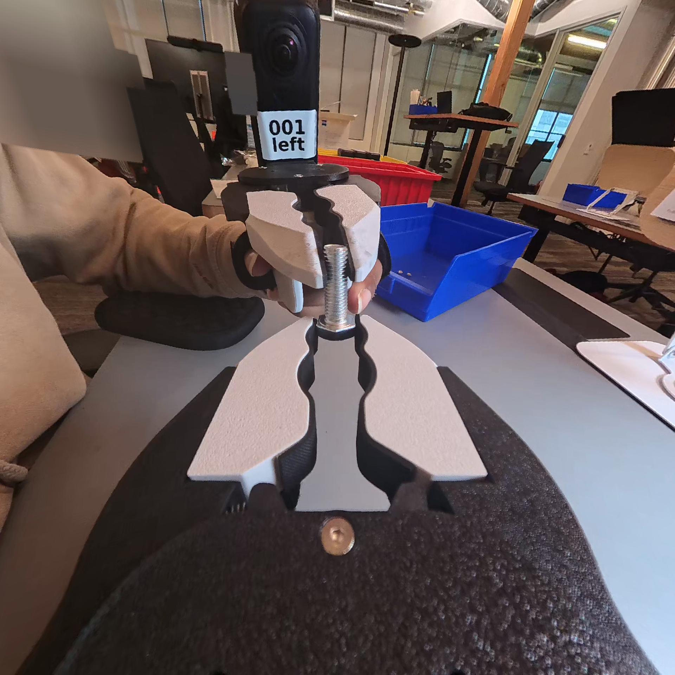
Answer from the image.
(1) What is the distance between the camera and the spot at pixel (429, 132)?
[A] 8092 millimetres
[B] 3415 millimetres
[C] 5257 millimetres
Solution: B
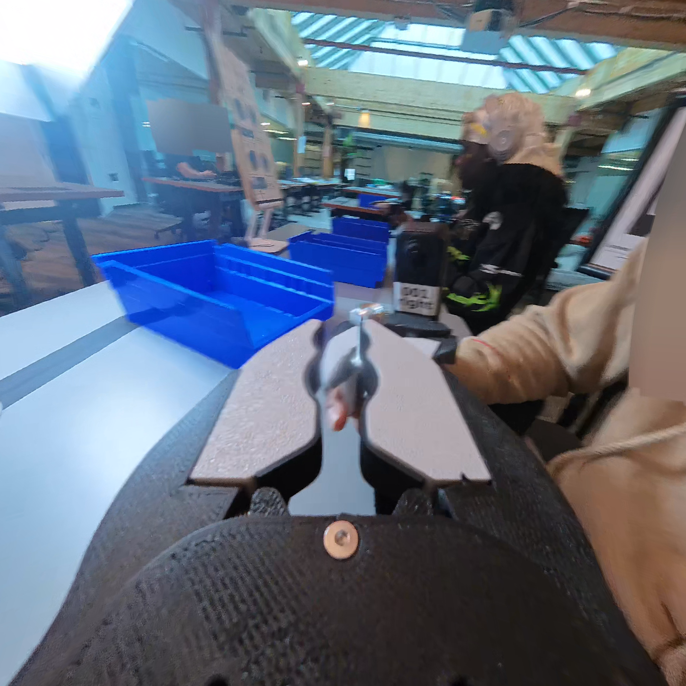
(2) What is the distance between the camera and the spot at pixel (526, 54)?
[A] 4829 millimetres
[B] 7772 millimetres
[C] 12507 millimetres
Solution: A
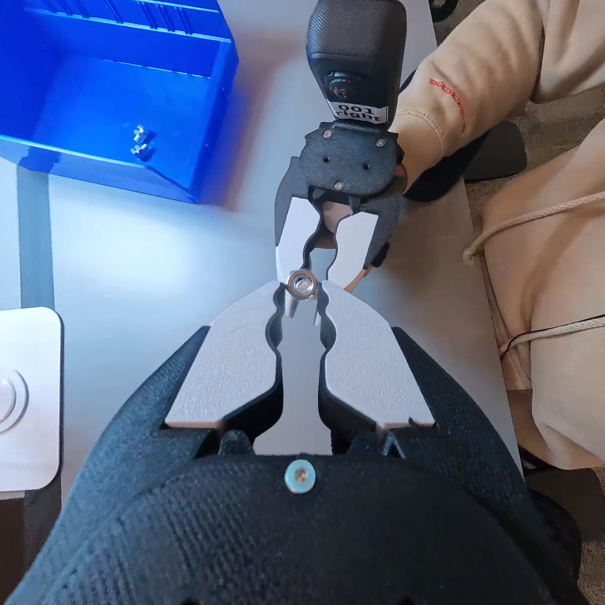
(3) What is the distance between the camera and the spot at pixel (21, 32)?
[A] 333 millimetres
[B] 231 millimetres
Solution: A
